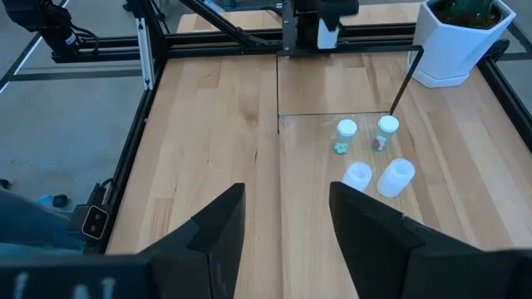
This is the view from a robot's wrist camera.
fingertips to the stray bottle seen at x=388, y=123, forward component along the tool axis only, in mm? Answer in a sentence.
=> For the fingertips to be even with the stray bottle seen at x=388, y=123, the arm must advance 283 millimeters.
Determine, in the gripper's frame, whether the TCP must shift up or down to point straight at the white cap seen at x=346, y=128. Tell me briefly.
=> Move down.
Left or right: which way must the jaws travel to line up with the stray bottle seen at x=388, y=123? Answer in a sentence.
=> The side of the gripper that the stray bottle seen at x=388, y=123 is on is the right.
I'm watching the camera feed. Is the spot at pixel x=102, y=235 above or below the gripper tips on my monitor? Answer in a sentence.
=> In the shot, the spot at pixel x=102, y=235 is below the gripper tips.
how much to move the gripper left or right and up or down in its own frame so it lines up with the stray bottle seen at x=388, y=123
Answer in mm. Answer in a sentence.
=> It's 166 millimeters to the right and 48 millimeters down in the gripper's frame.
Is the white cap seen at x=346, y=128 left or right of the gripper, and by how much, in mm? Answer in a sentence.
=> Centering the tool tip on the white cap seen at x=346, y=128 calls for a sideways translation of 105 millimeters to the right.
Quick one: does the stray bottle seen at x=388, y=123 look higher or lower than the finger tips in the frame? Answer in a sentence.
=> The stray bottle seen at x=388, y=123 is higher in the frame.
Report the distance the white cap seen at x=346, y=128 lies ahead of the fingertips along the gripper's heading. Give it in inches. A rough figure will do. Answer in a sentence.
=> In the gripper's forward direction, the gap from the tips to the white cap seen at x=346, y=128 measures 11 inches.
